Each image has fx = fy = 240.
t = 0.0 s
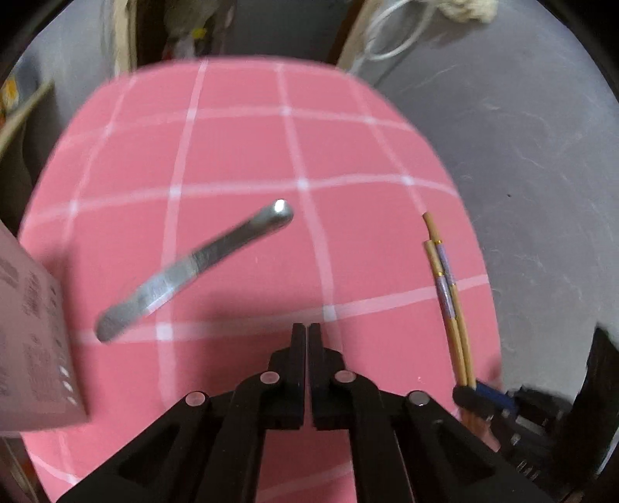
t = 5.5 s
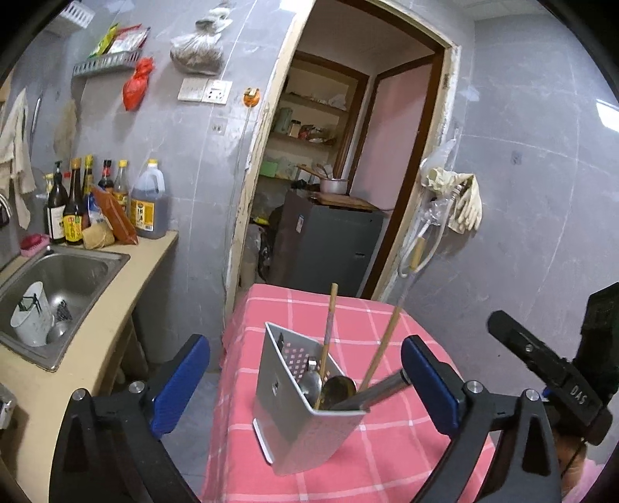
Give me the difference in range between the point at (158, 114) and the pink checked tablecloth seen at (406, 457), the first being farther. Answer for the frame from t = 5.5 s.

293 mm

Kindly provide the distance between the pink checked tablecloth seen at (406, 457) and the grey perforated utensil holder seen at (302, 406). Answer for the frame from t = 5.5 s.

263 mm

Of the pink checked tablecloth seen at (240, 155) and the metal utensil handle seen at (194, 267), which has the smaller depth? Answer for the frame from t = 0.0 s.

The metal utensil handle

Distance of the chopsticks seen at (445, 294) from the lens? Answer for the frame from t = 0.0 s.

157 mm

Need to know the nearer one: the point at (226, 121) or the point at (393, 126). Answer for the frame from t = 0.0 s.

The point at (226, 121)

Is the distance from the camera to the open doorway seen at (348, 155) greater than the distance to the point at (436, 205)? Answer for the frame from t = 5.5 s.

Yep

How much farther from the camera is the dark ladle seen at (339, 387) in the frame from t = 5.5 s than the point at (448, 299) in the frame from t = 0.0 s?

66 mm

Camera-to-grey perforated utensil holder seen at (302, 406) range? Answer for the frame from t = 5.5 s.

156 mm

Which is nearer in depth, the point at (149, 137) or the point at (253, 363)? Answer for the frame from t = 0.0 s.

The point at (253, 363)

